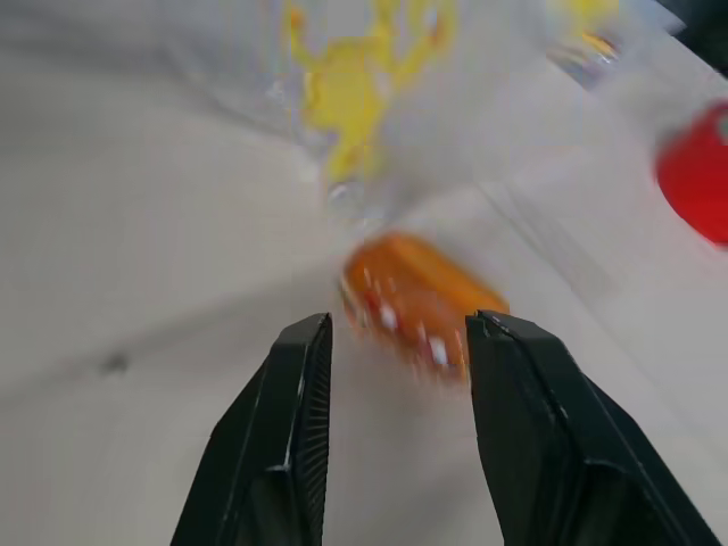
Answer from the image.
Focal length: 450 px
> Quick one: depth of the snack at 415,303?
a: 17 cm b: 31 cm
a: 17 cm
> How far does point 375,164 sit from the snack at 415,303?
a: 10 cm b: 5 cm c: 49 cm d: 23 cm
a: 10 cm
> What is the depth value of point 596,192?
a: 29 cm b: 18 cm c: 48 cm
a: 29 cm
